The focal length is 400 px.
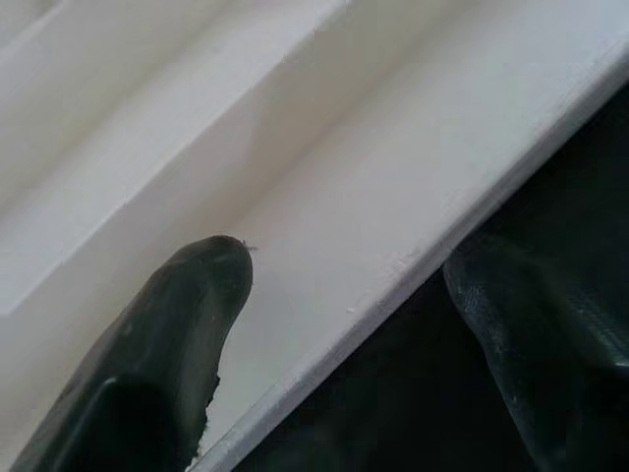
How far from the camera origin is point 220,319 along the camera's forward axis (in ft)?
0.262

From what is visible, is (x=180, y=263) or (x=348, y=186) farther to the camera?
(x=348, y=186)

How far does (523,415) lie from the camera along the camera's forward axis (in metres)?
0.072

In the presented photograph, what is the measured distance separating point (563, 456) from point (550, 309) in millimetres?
24

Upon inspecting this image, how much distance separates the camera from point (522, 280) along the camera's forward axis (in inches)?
2.81

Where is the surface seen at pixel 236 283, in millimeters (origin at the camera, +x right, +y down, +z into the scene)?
(-19, 11, 92)

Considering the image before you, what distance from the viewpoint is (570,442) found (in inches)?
2.51

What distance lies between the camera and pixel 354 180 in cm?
13.4

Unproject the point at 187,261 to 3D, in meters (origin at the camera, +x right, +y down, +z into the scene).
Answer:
(-0.025, 0.005, 0.077)

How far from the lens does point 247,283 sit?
0.097m

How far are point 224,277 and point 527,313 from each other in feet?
0.192

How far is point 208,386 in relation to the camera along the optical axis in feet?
0.224

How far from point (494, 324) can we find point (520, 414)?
0.66 inches

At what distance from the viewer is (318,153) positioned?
0.459 ft

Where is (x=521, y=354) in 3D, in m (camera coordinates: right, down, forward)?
(0.037, 0.022, 0.072)

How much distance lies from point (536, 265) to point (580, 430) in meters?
0.027

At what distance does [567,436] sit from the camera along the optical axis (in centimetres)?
6.4

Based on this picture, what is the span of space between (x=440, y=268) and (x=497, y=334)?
0.104ft
